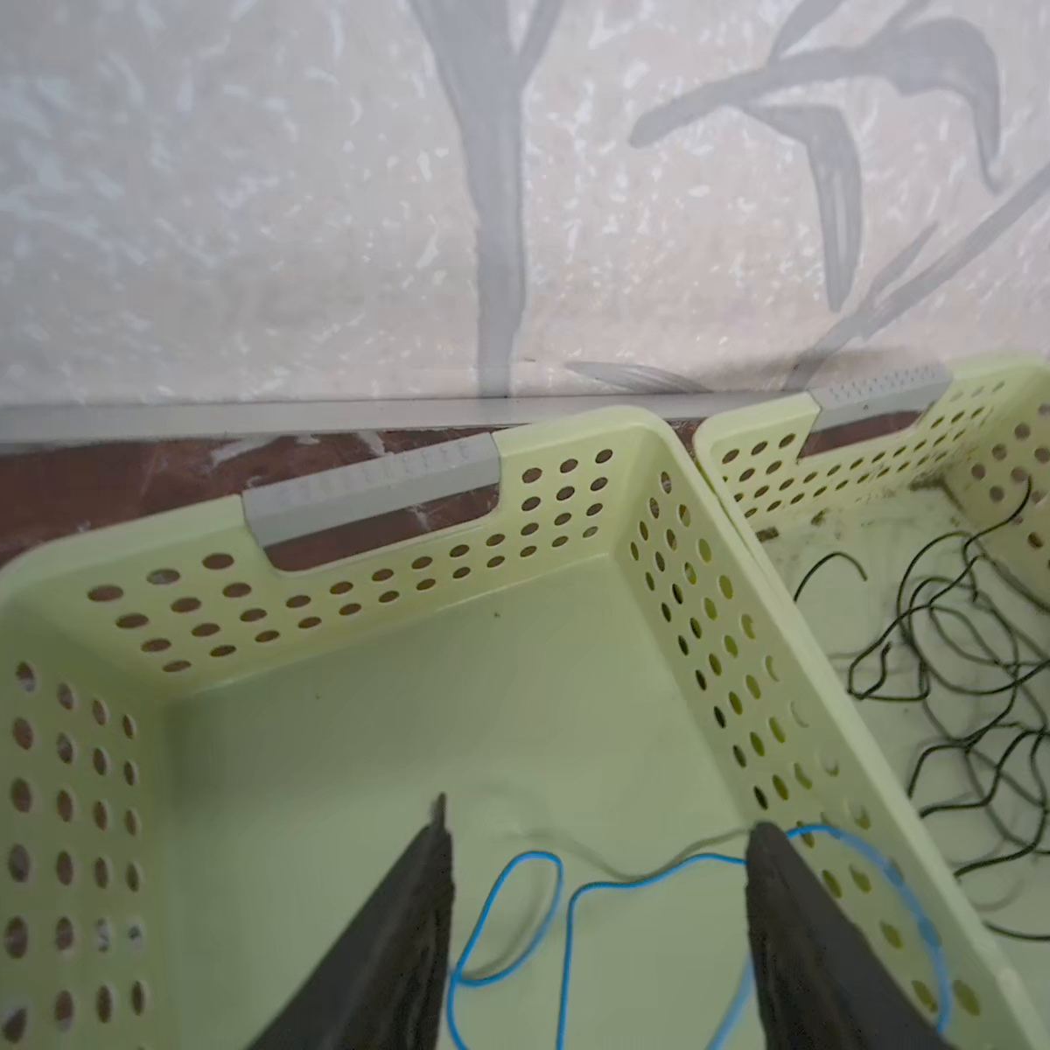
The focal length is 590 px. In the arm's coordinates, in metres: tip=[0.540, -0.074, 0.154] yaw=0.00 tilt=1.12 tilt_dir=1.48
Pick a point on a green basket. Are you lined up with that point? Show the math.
Green basket: at (213, 724)
Going straight down, the gripper lands at: (535, 927)
Offset right in the picture: about -0.121 m
Offset up in the picture: about 0.057 m
Picture right, in the arm's axes = (cos(yaw), sin(yaw)) = (cos(0.00), sin(0.00)) = (1.000, 0.000)
Picture up, in the arm's axes = (-sin(yaw), cos(yaw)) = (0.000, 1.000)
Move = offset right * picture right + offset up * picture up = -0.121 * (1.000, 0.000) + 0.057 * (0.000, 1.000) = (-0.121, 0.057) m
Goal = tip + move = (0.540, -0.074) + (-0.121, 0.057) = (0.419, -0.017) m
Distance to move = sqrt((-0.121)^2 + 0.057^2) = 0.134 m
Lined up (within 0.02 m)? 0.134 >= 0.02, so no
